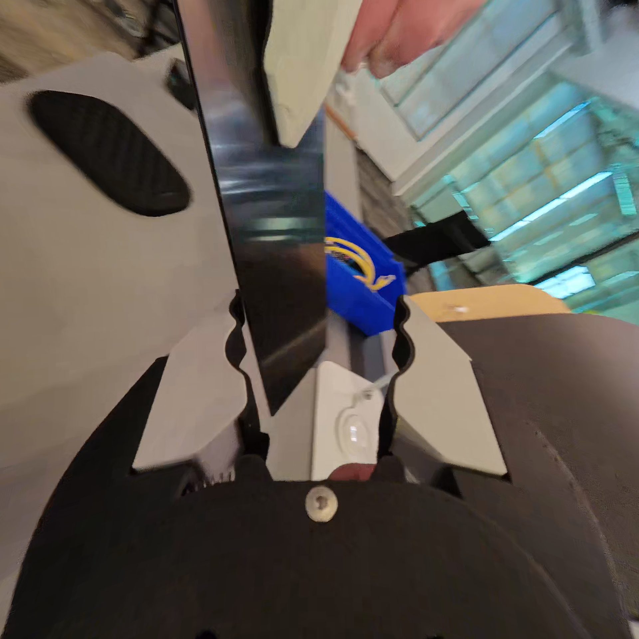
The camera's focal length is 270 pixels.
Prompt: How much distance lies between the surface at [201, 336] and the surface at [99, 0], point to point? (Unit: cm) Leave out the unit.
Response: 292.5

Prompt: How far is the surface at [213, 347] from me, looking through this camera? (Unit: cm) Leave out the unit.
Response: 9.3

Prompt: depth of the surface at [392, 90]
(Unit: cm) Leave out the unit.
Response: 412.2

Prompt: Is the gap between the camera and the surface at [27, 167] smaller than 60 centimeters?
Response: yes

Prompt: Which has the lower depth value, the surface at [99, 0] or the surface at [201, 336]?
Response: surface at [201, 336]

